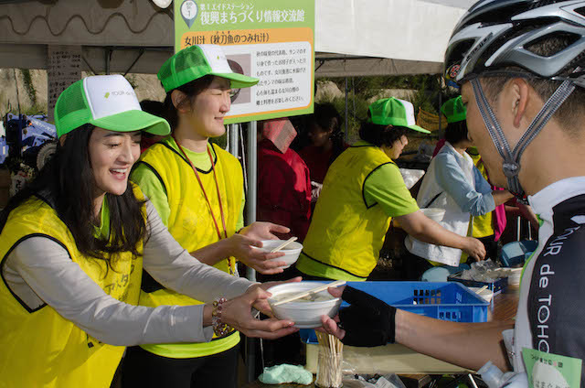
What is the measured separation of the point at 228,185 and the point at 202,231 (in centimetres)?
27

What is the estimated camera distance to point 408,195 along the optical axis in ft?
10.5

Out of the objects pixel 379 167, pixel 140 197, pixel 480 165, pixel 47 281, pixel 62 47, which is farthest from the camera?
pixel 62 47

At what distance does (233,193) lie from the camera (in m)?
2.57

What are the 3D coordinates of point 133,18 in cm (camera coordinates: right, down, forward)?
(-140, -154, 486)

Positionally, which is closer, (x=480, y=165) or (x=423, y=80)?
(x=480, y=165)

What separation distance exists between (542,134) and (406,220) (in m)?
2.16

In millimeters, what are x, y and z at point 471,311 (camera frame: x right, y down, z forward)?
(741, 487, 2285)

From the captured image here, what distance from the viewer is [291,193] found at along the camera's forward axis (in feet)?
14.6

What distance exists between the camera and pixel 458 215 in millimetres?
4129

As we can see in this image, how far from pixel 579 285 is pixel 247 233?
1.67 m

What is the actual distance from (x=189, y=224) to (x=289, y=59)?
134cm

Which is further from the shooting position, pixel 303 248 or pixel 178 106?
pixel 303 248

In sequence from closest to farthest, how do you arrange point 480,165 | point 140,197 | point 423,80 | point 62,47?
point 140,197 < point 480,165 < point 62,47 < point 423,80

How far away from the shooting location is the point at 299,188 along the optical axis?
177 inches

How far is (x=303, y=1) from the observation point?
3.23 m

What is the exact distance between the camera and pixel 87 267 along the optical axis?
1.79 meters

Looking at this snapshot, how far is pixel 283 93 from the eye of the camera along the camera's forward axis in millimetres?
3268

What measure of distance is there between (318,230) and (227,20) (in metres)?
1.36

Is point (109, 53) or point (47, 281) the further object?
point (109, 53)

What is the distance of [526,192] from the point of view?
1.22 metres

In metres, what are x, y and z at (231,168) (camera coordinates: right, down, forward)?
(-0.29, -0.12, 2.62)

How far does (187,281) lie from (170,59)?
101 cm
